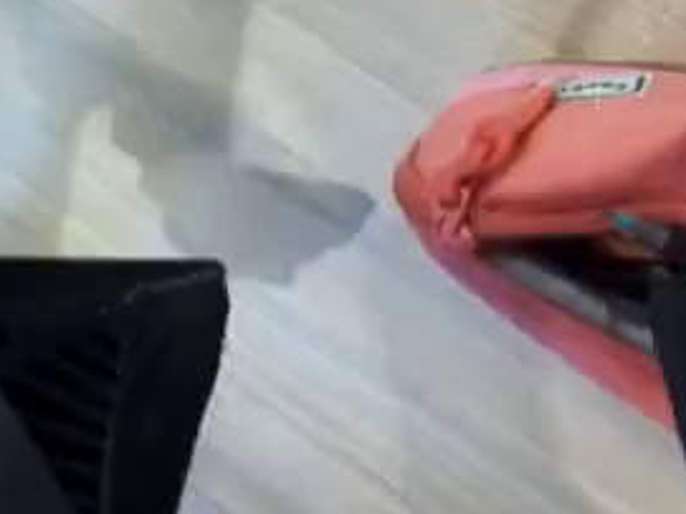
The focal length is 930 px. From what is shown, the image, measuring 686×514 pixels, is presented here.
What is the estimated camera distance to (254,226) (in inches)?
15.88

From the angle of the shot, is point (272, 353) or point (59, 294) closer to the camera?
point (59, 294)

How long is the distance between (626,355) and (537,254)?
0.038 meters

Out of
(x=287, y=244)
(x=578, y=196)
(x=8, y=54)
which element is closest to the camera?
(x=578, y=196)

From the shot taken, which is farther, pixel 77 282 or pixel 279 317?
pixel 279 317

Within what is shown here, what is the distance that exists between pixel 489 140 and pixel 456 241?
0.033 metres

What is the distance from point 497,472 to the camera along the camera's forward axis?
39.0 centimetres

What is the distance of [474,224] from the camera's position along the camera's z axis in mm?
262

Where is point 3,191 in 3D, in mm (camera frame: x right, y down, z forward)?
(-160, -32, 457)

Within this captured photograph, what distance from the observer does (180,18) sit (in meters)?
0.387

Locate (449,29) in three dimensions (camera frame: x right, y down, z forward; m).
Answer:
(0.040, -0.085, 0.340)

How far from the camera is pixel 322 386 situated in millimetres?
415

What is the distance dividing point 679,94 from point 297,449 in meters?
0.246

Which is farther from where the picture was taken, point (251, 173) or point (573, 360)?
point (251, 173)

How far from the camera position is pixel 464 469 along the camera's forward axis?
0.397m

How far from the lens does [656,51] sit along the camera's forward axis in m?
0.311

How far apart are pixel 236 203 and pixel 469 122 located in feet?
0.469

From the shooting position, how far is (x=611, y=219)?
0.831 feet

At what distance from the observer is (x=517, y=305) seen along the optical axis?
0.268 meters

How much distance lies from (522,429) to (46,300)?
0.198 meters

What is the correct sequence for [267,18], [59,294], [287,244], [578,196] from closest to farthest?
1. [578,196]
2. [59,294]
3. [267,18]
4. [287,244]

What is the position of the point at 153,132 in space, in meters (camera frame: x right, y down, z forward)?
(-0.082, -0.054, 0.410)

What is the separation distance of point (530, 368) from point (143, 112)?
0.198 metres
